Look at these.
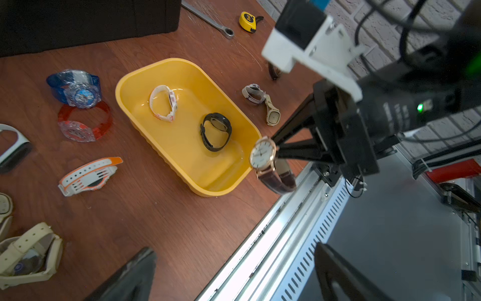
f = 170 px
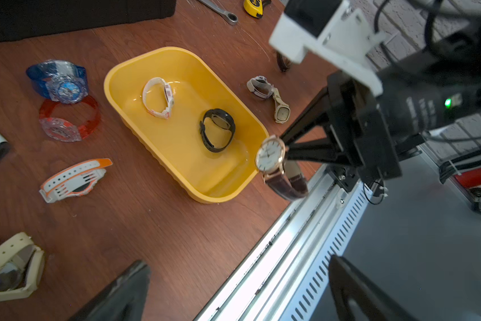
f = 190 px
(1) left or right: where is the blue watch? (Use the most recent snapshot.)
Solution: left
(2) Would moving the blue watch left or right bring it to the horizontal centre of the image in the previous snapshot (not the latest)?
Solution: right
